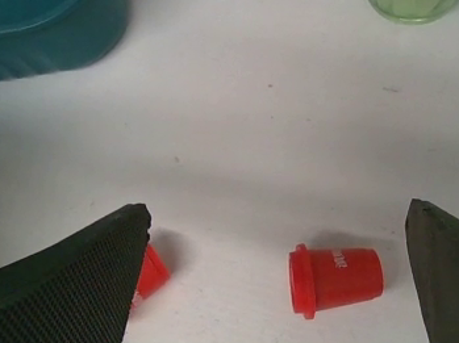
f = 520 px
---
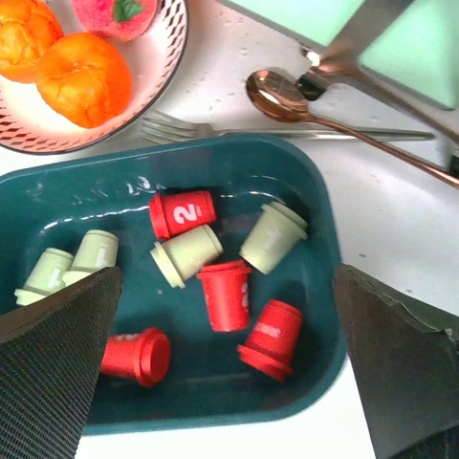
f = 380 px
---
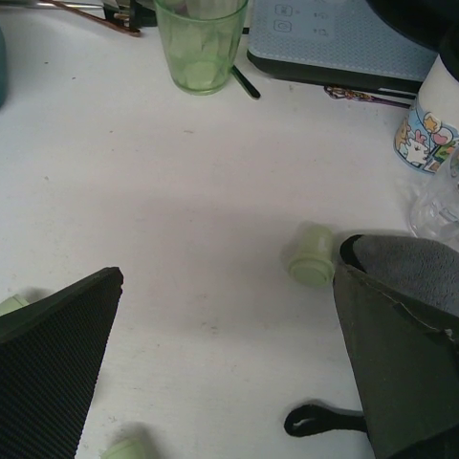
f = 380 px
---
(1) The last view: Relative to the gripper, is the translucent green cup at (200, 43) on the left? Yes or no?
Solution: yes
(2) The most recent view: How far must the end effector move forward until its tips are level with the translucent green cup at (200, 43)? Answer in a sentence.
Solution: For the fingertips to be even with the translucent green cup at (200, 43), the arm must advance 24.8 cm.
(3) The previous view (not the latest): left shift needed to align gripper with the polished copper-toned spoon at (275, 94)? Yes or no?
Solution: no
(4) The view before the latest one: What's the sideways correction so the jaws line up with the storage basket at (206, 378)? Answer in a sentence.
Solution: The off-center distance of the storage basket at (206, 378) from the gripper centerline is 0.8 cm to the left.
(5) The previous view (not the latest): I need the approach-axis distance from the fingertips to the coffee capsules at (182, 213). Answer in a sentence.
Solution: The remaining forward travel before the fingers are even with the coffee capsules at (182, 213) is 9.4 cm.
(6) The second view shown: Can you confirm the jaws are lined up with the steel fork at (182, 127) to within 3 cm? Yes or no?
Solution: no
